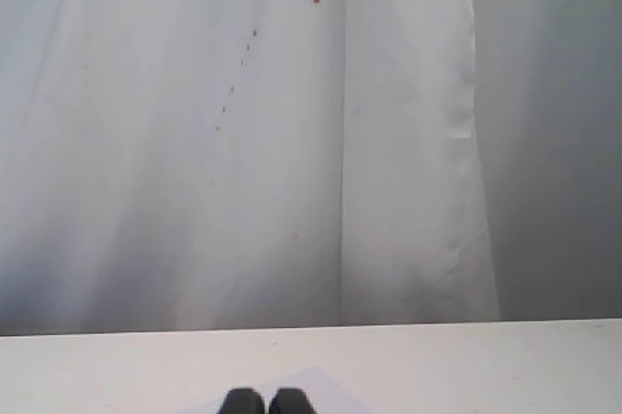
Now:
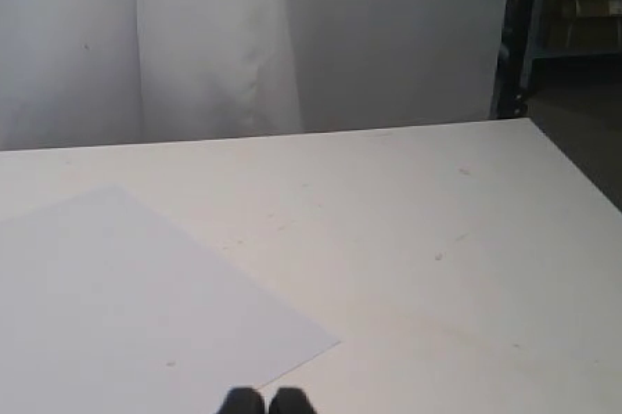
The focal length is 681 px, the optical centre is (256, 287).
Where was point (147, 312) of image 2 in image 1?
out of view
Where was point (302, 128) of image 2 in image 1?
[500, 315]
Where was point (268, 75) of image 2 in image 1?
[466, 263]
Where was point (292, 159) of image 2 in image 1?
[496, 350]
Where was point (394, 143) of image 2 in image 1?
[608, 336]
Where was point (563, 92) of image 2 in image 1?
out of view
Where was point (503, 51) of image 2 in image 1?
out of view
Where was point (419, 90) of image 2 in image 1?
out of view
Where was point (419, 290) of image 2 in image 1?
out of view
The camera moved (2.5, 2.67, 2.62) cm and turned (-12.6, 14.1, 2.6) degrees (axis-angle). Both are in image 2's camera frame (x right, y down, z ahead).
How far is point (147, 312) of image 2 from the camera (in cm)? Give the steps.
Match in image 1: out of view, so can't triangulate
Estimated depth ~ 43.9 cm
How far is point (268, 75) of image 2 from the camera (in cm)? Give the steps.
Match in image 1: (466, 263)
Lens distortion: small
With the camera's turn undone = (466, 263) rotated by (12.6, -14.1, -2.6) degrees = (291, 107)
Parallax in y = 107 - 75 = 32 px
Pixels from centre = 107 - 287 = -180 px
Depth = (focal length * move down - pixels from centre * move ahead) / parallax = (681 * 2.67 - (-180) * 2.62) / 32 = (1818.27 - (-471.6)) / 32 = 2289.87 / 32 = 71.6 cm
